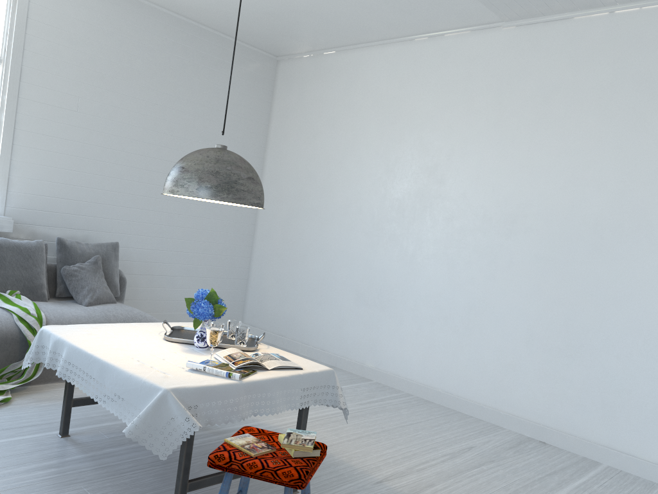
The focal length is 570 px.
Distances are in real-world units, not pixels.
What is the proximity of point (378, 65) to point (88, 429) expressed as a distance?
4.70 m

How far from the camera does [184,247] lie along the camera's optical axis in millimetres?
6891

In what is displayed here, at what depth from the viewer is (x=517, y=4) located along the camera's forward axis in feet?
16.1

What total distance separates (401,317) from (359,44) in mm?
3144

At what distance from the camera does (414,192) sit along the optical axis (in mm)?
5924

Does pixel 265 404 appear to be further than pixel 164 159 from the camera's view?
No

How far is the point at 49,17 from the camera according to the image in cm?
546

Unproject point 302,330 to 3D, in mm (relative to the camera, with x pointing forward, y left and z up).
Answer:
(6893, 315, -889)

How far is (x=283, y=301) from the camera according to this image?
23.5ft

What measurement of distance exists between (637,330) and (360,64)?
404 cm

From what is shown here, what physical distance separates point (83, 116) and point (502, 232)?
431 cm

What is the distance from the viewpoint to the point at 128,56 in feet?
19.9

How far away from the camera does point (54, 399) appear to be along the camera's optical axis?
4.20 m

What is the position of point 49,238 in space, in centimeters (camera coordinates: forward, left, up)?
(573, 281, 19)

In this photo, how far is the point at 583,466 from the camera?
4382mm

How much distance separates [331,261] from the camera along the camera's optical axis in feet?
21.8

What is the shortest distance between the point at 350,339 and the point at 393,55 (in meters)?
3.16

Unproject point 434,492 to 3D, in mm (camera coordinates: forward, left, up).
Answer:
(3543, -653, -1460)

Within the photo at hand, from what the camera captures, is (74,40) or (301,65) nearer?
(74,40)

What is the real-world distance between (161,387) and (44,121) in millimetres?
4082

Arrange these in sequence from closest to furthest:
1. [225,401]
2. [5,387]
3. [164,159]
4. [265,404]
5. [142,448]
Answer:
[225,401], [265,404], [142,448], [5,387], [164,159]

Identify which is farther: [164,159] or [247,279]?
[247,279]

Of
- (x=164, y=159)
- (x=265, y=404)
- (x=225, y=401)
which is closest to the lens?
(x=225, y=401)
